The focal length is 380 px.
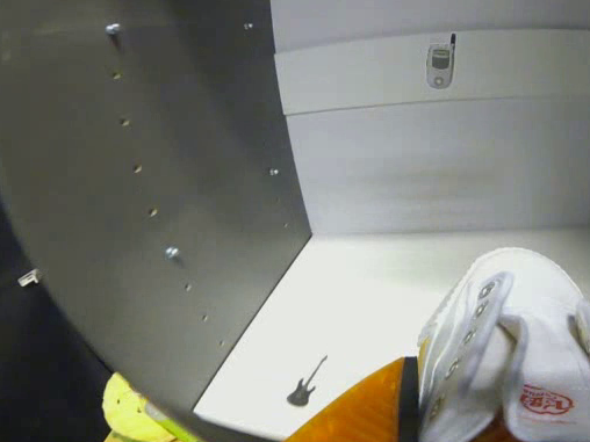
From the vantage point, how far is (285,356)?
27.0cm

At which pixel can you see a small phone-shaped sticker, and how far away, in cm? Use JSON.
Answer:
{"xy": [440, 65], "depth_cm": 30.9}

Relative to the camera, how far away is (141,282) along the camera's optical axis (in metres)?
0.21

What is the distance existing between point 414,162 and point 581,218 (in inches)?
7.81

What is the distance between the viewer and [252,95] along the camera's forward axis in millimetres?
329

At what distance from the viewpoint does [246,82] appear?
31.9 cm

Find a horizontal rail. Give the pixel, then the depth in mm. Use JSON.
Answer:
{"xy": [375, 77], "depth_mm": 337}

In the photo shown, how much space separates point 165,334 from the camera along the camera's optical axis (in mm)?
227

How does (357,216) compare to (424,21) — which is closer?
(424,21)

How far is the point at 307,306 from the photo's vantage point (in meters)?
0.32

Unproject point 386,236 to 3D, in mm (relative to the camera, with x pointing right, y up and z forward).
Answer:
(98, -19, 404)

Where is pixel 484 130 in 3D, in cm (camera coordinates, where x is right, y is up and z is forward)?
(17.7, 10.1, 32.0)

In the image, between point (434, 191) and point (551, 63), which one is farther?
point (434, 191)

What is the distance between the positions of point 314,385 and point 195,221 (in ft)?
0.50

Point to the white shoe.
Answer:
(519, 342)

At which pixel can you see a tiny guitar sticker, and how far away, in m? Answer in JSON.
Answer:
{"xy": [304, 383], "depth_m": 0.240}

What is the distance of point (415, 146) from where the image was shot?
35.4 cm

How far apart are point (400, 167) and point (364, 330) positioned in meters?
0.19

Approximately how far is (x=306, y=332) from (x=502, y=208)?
9.60 inches

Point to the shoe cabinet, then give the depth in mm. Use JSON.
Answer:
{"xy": [444, 152], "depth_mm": 346}

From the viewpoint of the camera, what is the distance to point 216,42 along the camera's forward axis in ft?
0.90

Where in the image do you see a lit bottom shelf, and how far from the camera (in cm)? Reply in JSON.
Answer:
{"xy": [362, 314], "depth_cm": 29.3}
